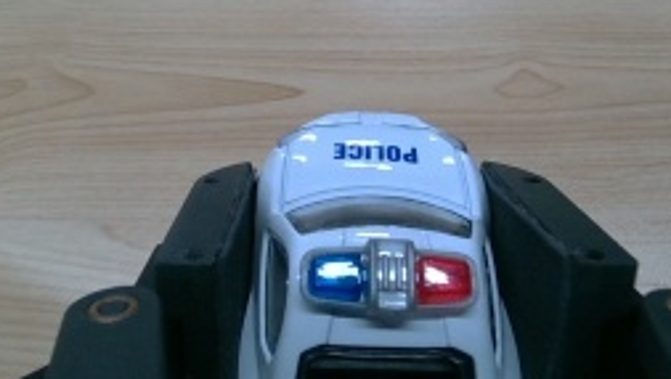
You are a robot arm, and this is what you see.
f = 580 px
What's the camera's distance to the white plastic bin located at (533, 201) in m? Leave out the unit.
Not found.

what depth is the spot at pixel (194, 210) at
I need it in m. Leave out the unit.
0.09

